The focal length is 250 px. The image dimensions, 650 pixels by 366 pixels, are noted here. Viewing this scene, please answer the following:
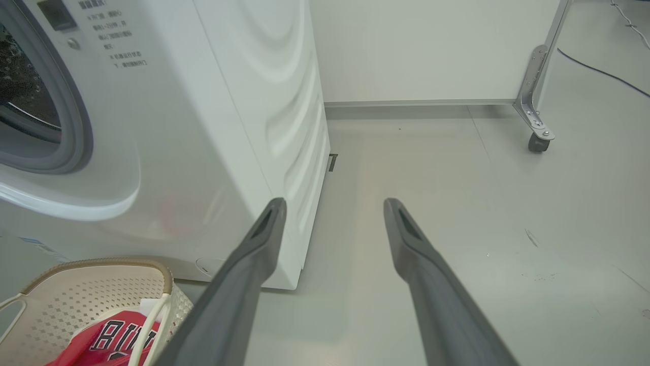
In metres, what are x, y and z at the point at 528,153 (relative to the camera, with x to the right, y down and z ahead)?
(0.604, -0.135, 0.710)

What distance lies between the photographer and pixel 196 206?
31.9 cm

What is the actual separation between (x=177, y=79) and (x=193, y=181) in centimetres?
11.8

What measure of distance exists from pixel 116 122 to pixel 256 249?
282 millimetres

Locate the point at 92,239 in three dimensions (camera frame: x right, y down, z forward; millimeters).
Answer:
(-413, 72, 438)

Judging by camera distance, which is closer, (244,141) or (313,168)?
(244,141)

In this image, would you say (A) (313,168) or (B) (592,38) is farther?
(B) (592,38)

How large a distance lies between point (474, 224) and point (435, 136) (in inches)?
14.36

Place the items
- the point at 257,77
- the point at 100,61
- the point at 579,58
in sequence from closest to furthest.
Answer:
the point at 100,61 < the point at 257,77 < the point at 579,58

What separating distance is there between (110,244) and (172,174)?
0.964 feet

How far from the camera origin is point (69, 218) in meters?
0.393

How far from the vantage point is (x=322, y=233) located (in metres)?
0.618

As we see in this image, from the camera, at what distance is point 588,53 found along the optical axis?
117.7 cm

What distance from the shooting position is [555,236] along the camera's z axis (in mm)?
524

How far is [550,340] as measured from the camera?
39.7 centimetres

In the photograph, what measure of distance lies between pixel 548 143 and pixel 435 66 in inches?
15.13

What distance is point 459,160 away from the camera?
2.391 feet

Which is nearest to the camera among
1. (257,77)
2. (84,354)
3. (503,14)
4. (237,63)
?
(237,63)

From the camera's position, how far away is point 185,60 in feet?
0.651

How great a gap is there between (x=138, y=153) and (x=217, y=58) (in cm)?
12.9

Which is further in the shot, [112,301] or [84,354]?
[112,301]

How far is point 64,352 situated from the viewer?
15.18 inches

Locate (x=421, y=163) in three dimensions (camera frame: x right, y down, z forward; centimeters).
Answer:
(29.8, -10.7, 74.3)
